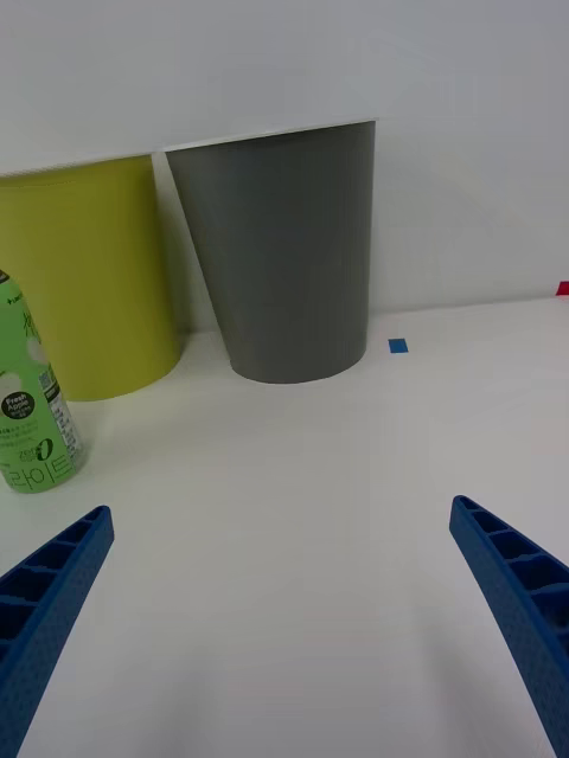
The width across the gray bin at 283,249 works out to 163 mm.
